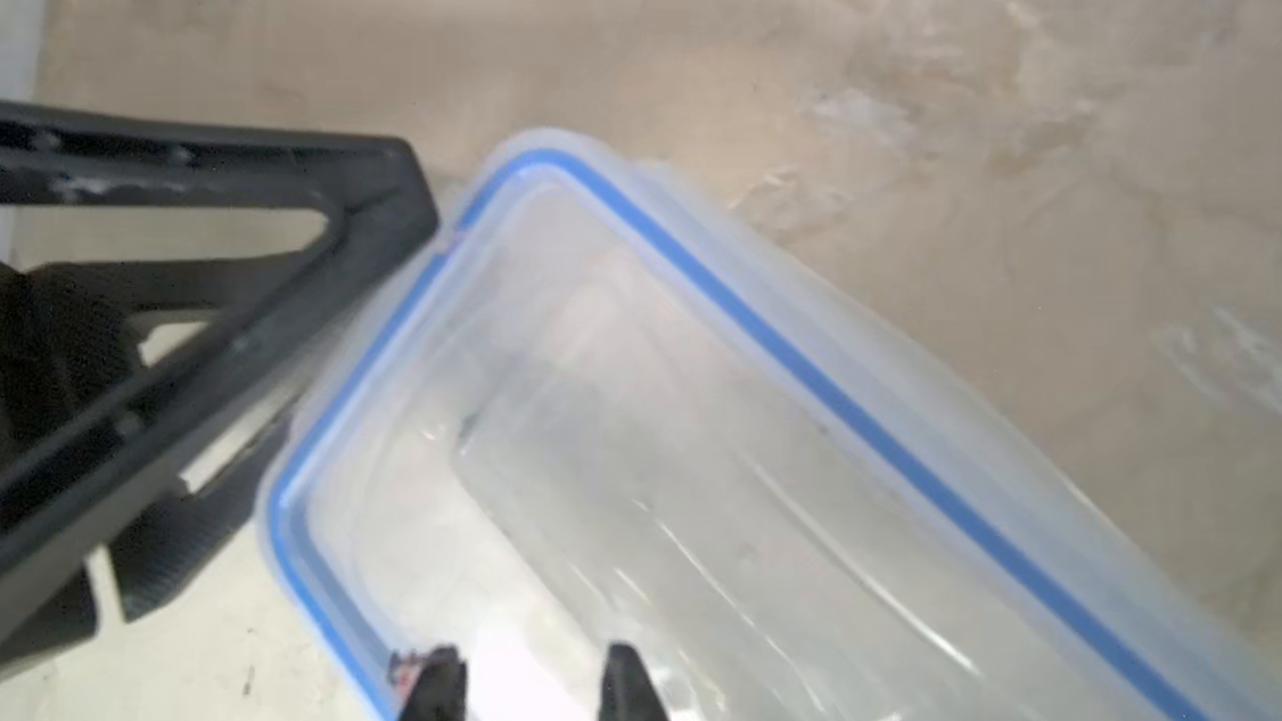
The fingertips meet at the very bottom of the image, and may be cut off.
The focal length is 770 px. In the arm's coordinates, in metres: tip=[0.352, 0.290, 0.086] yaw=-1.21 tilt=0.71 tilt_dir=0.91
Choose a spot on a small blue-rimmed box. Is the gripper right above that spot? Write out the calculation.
Small blue-rimmed box: at (754, 539)
Going straight down, the gripper lands at: (674, 578)
Error right in the image ≈ 0.016 m
Error up in the image ≈ 0.009 m
Image right, in the arm's axes = (cos(yaw), sin(yaw)) = (cos(-1.21), sin(-1.21)) = (0.353, -0.936)
Image up, in the arm's axes = (-sin(yaw), cos(yaw)) = (0.936, 0.353)
Move = error right · image right + error up · image up = 0.016 · (0.353, -0.936) + 0.009 · (0.936, 0.353) = (0.014, -0.012) m
Goal = tip + move = (0.352, 0.290) + (0.014, -0.012) = (0.366, 0.278) m
Length of the move = √(0.014² + (-0.012)²) = 0.018 m
Lined up (within 0.02 m)? 0.018 < 0.02, so yes
